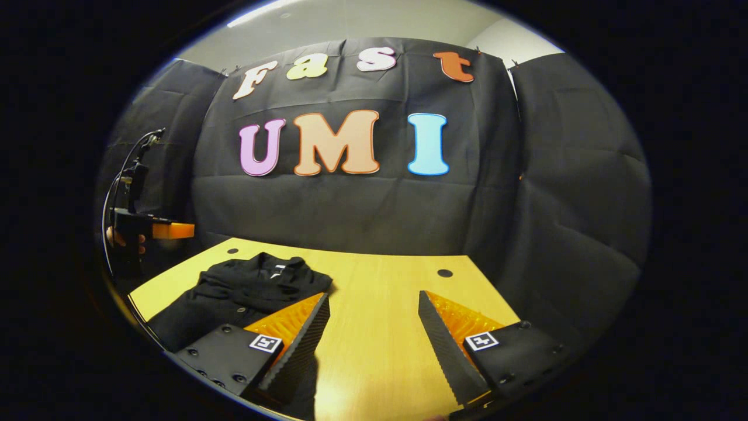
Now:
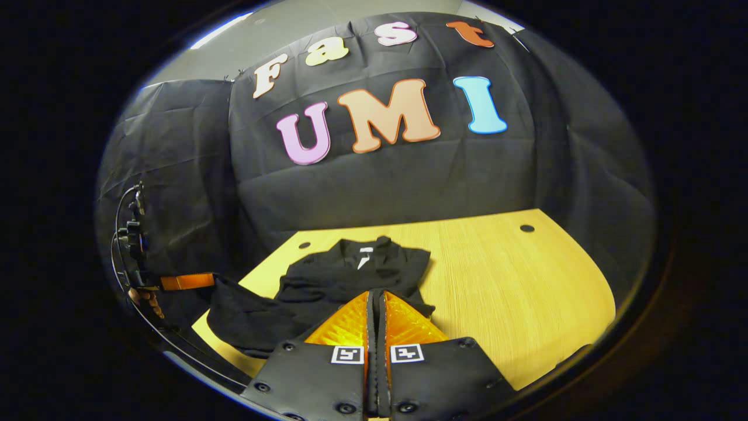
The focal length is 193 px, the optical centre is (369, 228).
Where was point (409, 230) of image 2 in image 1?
[328, 257]
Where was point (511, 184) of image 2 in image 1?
[439, 229]
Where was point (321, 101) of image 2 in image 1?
[282, 117]
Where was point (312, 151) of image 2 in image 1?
[261, 164]
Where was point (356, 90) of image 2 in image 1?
[313, 113]
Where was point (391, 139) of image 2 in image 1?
[331, 167]
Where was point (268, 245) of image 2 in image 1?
[204, 243]
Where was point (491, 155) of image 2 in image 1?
[424, 195]
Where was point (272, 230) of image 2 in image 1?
[210, 230]
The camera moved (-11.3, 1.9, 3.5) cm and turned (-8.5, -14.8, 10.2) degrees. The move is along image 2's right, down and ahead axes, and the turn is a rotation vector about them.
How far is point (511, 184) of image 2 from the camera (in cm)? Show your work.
Same point in image 1: (439, 229)
Lens distortion: too large to triangulate
Depth by eye: about 60.4 cm
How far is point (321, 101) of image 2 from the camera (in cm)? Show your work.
Same point in image 1: (282, 117)
Lens distortion: too large to triangulate
Depth by eye: about 66.8 cm
